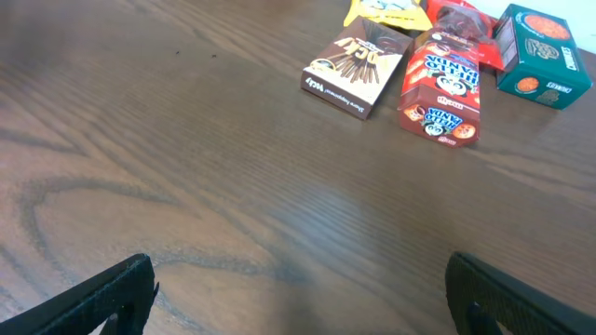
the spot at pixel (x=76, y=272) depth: 185 millimetres
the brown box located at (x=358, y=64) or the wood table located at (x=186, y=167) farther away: the brown box
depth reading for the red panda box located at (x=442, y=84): 282 millimetres
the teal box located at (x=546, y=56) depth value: 345 millimetres
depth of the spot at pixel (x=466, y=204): 258 millimetres
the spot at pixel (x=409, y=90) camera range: 291 millimetres
